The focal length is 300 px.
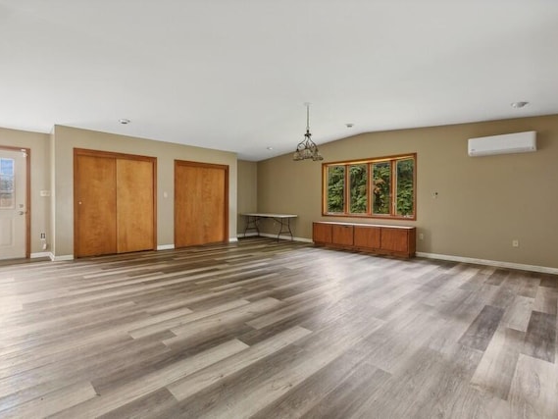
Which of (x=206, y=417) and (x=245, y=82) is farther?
(x=245, y=82)

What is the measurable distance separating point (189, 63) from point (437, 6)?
2.43 metres

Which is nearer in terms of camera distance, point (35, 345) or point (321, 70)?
point (35, 345)

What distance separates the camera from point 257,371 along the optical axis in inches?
76.2

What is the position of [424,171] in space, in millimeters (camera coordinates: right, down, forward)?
(2950, -779, 6127)

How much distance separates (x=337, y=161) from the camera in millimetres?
7482

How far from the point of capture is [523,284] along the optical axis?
415 centimetres

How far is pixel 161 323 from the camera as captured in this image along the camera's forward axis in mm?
2658

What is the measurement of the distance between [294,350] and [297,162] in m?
6.59

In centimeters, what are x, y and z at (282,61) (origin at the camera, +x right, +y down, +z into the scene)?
(4, -164, 330)

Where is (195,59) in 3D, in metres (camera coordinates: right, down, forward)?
(-0.90, -1.62, 3.20)

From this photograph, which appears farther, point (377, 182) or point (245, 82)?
point (377, 182)

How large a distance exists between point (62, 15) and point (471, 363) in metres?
4.09

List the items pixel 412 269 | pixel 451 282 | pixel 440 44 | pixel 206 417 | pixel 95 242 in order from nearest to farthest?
pixel 206 417
pixel 440 44
pixel 451 282
pixel 412 269
pixel 95 242

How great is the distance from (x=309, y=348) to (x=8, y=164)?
636 centimetres

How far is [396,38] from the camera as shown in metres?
2.86

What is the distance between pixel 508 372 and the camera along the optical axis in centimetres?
200

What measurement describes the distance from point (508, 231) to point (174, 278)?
5.57 meters

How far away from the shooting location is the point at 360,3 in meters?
2.36

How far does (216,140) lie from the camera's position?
684 cm

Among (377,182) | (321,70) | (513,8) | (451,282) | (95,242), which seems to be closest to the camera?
(513,8)

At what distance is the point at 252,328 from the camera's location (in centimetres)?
259

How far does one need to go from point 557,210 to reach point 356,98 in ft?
12.0
